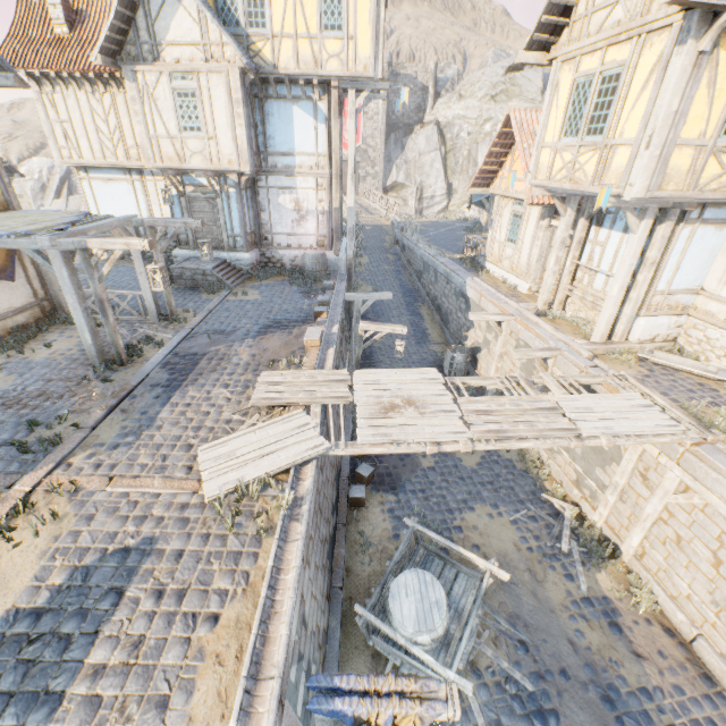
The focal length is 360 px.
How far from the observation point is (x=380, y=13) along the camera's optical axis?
1172 centimetres

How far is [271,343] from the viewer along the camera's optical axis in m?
10.1

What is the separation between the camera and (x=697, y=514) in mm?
6738

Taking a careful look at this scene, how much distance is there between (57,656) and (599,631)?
872 cm

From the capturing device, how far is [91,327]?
837 centimetres

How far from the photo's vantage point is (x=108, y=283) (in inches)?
561

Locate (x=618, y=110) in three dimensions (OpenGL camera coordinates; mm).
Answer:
(5516, 5443, -7828)

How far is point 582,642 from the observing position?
6.89m

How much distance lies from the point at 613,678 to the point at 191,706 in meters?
7.12

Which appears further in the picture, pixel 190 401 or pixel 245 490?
pixel 190 401

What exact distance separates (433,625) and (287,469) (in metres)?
3.25

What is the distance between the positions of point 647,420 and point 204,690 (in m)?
8.26

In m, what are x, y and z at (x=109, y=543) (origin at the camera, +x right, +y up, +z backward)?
(-3.39, -2.42, -4.86)

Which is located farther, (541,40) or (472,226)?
(472,226)

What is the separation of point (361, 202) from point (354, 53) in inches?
1164

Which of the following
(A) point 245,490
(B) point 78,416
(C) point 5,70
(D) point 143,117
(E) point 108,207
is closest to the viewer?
(A) point 245,490

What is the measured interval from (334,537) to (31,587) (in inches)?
201

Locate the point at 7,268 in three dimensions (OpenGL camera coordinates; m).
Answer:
(-9.16, 2.44, -9.35)

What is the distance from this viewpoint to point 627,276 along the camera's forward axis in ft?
30.4

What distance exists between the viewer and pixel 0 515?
16.8ft

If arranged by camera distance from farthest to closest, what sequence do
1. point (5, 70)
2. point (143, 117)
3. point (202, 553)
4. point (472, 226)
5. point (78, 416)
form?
point (472, 226), point (143, 117), point (5, 70), point (78, 416), point (202, 553)

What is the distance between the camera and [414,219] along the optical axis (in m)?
31.2

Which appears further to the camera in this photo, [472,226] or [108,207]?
[472,226]
